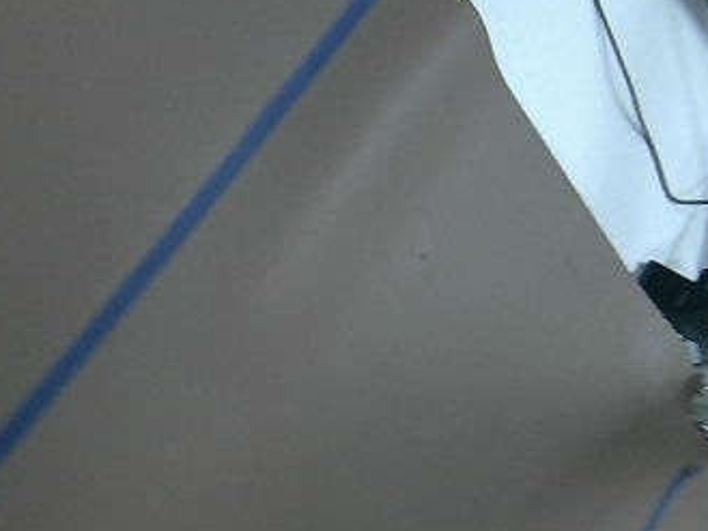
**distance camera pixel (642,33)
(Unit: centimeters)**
Estimated at 87.5 cm.

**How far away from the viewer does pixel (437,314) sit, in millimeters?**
About 562 mm.

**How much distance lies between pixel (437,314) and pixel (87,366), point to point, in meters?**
I'd say 0.217 m.

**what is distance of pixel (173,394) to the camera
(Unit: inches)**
17.5 in from the camera.

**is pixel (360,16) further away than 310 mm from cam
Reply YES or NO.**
YES

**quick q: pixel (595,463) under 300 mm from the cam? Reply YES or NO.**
NO

